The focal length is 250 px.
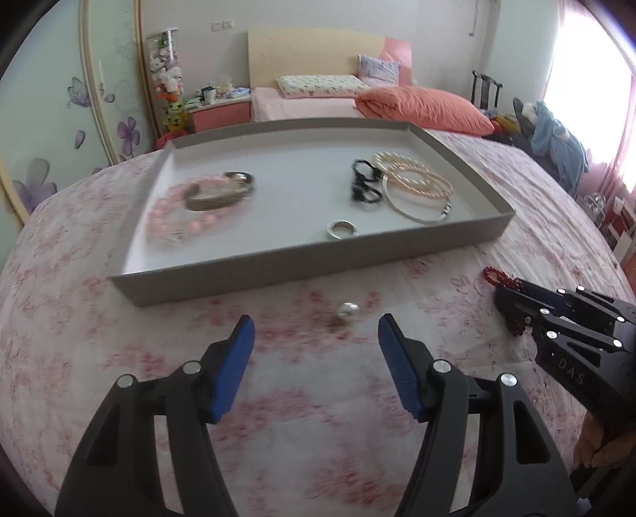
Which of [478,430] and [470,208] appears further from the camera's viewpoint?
[470,208]

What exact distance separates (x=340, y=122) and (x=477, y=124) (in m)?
1.243

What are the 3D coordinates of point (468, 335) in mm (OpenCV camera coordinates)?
(100, 50, 134)

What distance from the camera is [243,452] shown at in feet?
0.290

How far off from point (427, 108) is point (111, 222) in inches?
49.90

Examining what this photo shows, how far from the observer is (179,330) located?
0.421 ft

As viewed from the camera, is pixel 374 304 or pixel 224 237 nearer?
pixel 374 304

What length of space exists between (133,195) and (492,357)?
0.371 m

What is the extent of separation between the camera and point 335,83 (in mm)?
1433

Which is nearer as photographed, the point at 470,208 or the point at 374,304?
the point at 374,304

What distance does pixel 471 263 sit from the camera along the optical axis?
0.173 metres

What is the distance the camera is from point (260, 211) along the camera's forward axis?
196mm

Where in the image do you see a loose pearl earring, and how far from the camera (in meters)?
(347, 310), 0.135 meters

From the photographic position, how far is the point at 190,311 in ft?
0.449

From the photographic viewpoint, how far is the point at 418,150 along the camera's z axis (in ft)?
0.942

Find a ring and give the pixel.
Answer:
(342,230)

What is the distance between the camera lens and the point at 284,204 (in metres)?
0.203

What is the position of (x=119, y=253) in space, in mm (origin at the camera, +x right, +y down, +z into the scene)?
(-131, -4, 122)

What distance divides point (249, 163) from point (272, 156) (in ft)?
0.093
